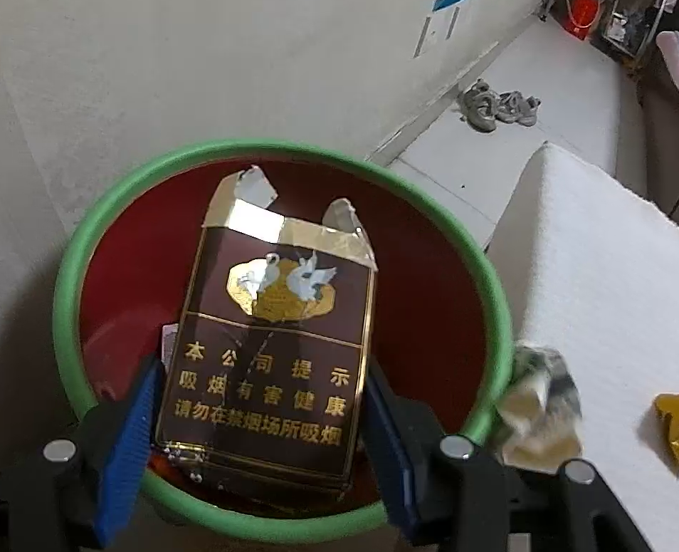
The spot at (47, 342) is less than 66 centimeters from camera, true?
yes
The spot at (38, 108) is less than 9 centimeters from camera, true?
no
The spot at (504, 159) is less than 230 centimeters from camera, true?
yes
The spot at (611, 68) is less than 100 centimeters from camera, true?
no
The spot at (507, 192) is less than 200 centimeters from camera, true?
yes
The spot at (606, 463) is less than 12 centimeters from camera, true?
no
